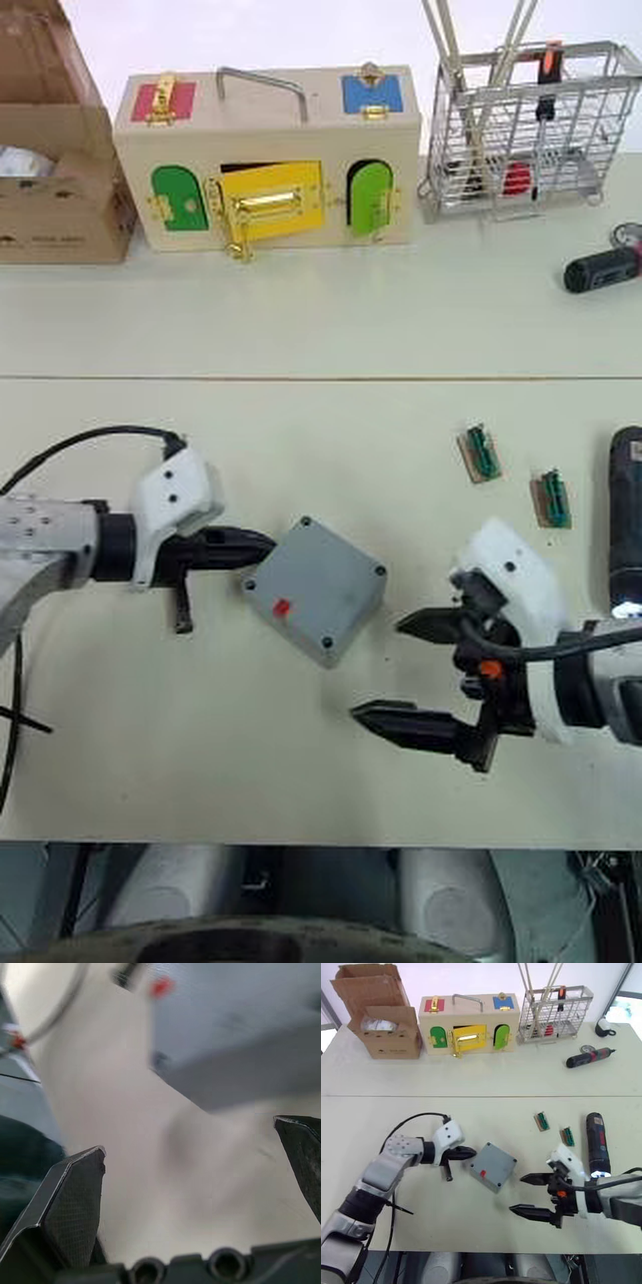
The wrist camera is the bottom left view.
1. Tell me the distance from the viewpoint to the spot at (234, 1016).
Approximately 9.0 cm
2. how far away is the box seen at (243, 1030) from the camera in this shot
Approximately 8.6 cm
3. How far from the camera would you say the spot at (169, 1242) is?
Approximately 14.2 cm
